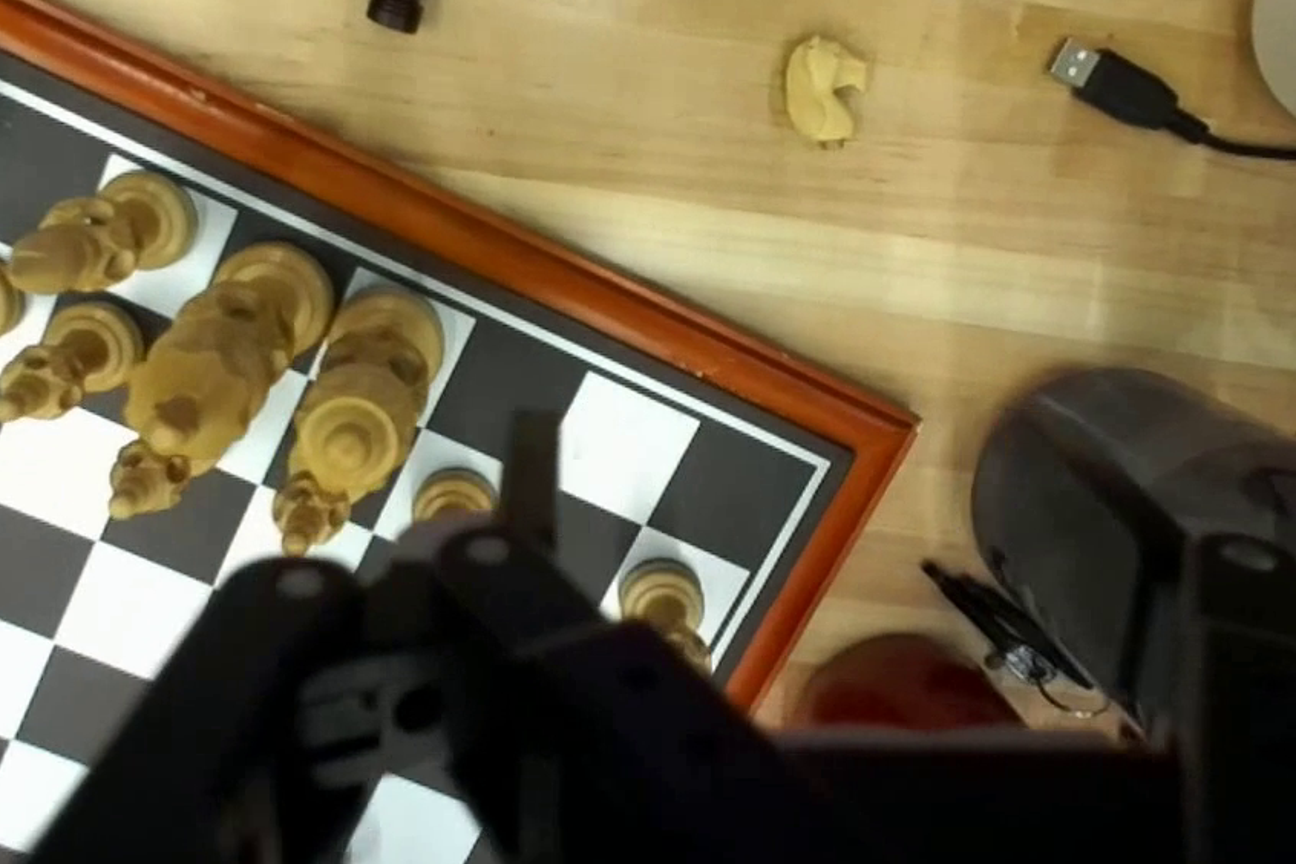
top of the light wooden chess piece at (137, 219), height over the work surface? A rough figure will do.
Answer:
10 centimetres
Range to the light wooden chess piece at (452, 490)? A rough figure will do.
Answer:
36 centimetres
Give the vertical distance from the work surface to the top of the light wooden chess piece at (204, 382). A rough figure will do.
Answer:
14 centimetres
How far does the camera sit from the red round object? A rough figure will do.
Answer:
38 centimetres
